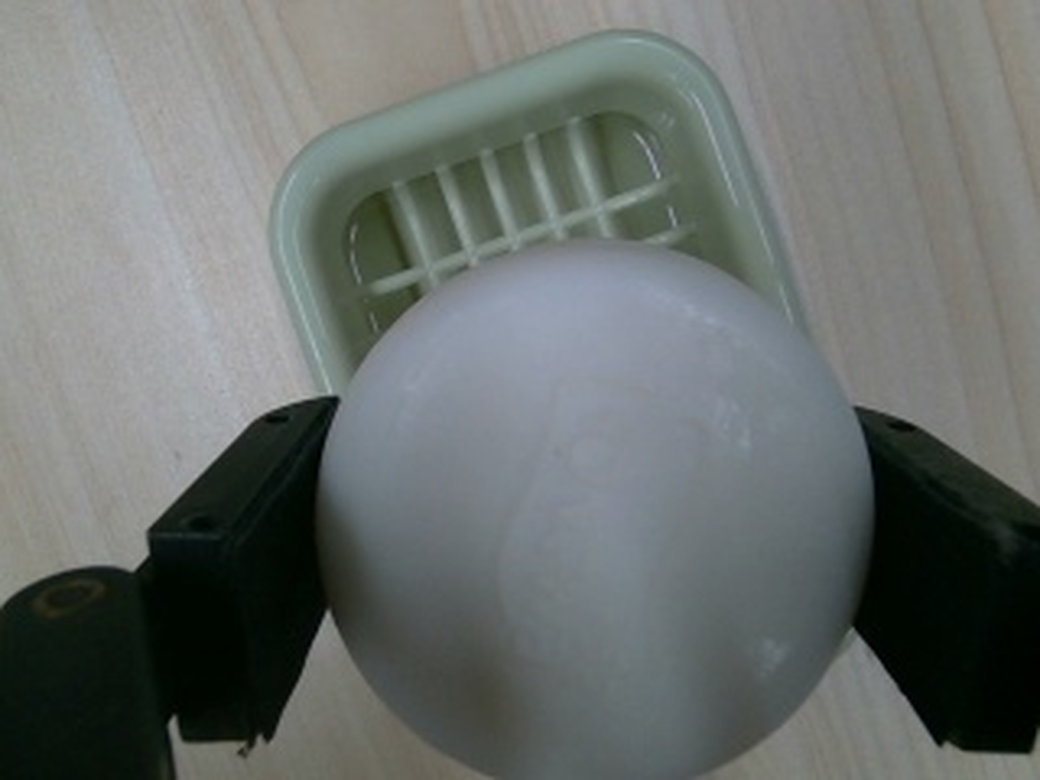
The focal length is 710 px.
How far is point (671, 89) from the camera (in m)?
0.121
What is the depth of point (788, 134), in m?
0.153
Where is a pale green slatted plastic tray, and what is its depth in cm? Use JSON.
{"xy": [580, 144], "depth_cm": 13.6}
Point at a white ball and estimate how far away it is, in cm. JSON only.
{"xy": [596, 521], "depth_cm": 7.0}
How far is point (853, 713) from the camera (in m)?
0.165
